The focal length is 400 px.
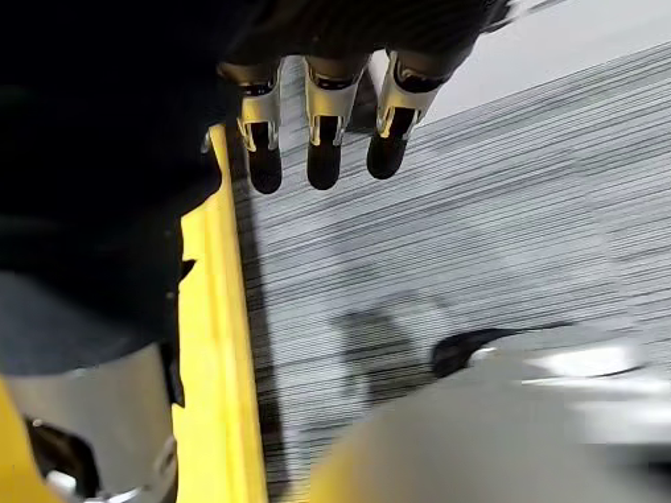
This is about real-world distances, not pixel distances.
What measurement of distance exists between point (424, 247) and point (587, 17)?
1.082 ft

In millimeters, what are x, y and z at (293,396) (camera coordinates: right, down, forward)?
(-68, 233, 636)

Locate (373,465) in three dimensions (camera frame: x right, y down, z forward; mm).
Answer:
(11, 65, 123)

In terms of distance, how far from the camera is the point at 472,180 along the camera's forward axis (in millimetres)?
595

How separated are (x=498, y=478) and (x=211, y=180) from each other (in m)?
0.113

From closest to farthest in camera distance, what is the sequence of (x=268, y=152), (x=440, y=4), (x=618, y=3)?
(x=440, y=4)
(x=268, y=152)
(x=618, y=3)

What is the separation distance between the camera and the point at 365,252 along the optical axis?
0.632m

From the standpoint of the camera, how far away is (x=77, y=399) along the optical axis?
6.2 cm

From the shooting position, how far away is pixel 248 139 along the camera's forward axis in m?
0.152

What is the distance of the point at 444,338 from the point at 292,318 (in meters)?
0.237

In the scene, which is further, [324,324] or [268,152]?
[324,324]

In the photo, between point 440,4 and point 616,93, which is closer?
point 440,4

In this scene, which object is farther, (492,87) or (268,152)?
(492,87)

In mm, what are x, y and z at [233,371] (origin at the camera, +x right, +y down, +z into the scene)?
(-125, 146, 473)

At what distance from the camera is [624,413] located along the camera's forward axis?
0.454 ft

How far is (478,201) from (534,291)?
0.464 feet

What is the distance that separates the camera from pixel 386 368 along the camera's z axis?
60.1 centimetres

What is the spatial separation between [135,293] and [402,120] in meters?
0.115

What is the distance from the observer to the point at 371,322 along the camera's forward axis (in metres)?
0.617

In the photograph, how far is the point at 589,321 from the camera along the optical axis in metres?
0.536

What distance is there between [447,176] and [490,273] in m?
0.155

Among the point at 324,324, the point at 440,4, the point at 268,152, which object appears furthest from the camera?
the point at 324,324

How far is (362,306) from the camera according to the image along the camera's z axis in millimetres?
624
